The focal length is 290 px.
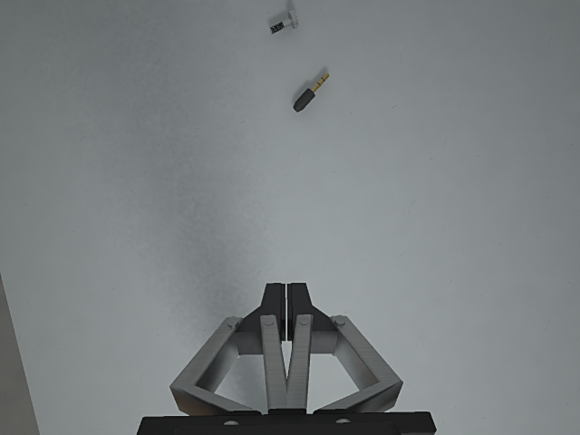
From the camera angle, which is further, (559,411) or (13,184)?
(559,411)

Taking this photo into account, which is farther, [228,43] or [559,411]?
[559,411]

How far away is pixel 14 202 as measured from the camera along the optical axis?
37.0 cm

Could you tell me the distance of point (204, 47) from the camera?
1.182ft

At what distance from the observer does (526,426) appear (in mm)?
455

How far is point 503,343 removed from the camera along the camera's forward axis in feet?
1.427

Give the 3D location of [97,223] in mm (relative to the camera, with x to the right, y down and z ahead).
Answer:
(-248, 8, 379)

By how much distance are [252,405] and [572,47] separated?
651 mm

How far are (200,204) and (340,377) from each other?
315 mm

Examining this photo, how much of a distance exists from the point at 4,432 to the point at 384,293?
0.611 meters

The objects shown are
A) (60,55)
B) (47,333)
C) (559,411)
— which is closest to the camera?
(60,55)

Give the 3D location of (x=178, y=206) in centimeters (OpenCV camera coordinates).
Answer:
(-14.4, -1.5, 38.2)

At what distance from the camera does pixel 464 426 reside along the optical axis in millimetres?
449

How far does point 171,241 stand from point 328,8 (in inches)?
13.92

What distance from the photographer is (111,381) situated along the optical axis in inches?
16.03

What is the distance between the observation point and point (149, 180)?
37.6 centimetres

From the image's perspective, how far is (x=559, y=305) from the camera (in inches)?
17.02
